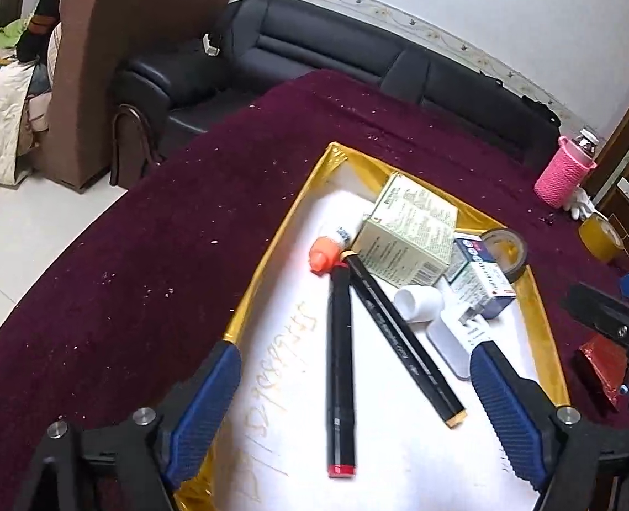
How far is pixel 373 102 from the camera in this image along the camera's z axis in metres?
0.613

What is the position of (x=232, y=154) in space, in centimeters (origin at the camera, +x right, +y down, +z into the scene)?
(-8.2, -9.9, 31.8)

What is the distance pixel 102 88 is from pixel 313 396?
1323 mm

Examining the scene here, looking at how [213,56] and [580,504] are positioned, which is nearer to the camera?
[580,504]

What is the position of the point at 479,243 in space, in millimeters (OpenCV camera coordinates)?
(152, -11, 287)

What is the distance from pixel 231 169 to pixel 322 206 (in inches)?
3.61

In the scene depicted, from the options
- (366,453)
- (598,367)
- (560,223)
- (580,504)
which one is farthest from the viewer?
(560,223)

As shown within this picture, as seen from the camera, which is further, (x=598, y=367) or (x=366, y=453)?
(x=598, y=367)

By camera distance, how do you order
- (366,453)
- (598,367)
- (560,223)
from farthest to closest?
(560,223)
(598,367)
(366,453)

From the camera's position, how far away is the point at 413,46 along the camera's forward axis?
1.322m

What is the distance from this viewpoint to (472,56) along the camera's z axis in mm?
1396

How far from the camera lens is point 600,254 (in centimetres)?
50.3

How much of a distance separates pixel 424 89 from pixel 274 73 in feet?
2.216

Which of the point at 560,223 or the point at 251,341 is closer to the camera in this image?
the point at 251,341

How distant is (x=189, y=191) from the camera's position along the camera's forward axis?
0.853ft

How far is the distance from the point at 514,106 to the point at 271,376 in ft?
5.741

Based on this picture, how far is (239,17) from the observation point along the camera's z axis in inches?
49.84

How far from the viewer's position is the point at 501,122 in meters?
1.379

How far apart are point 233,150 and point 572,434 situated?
0.337m

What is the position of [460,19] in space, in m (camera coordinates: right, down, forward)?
(0.693, -1.203, 1.287)

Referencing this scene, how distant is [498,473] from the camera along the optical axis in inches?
6.38

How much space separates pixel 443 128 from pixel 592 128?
1.642m

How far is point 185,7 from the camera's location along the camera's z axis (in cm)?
109.3
